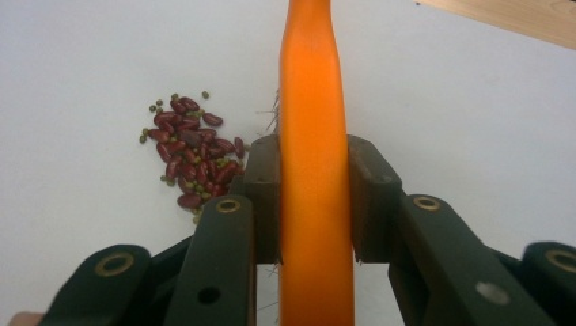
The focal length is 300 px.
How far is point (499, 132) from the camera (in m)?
0.224
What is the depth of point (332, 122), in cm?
8.3
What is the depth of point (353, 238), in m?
0.085
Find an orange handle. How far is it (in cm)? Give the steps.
Pixel: (317, 277)
Edges: (281, 163), (347, 163)
Span in the image = 347 - 281 = 66 px
Physical span ~ 1.9 cm
Depth = focal length * physical span / span in the image = 300 * 1.9 / 66 = 8.6 cm
